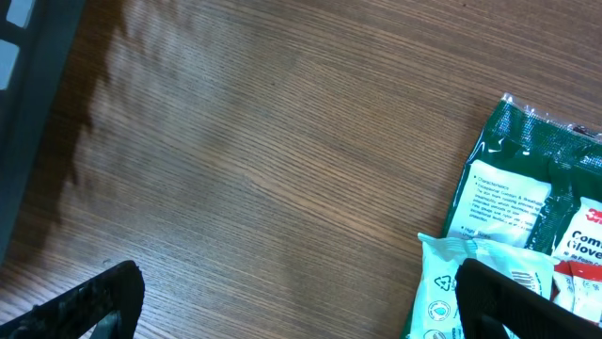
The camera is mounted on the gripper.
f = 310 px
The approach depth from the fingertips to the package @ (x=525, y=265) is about 7.0 centimeters.
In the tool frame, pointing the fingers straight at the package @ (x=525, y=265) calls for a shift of 13.7 centimeters right and 6.1 centimeters down.
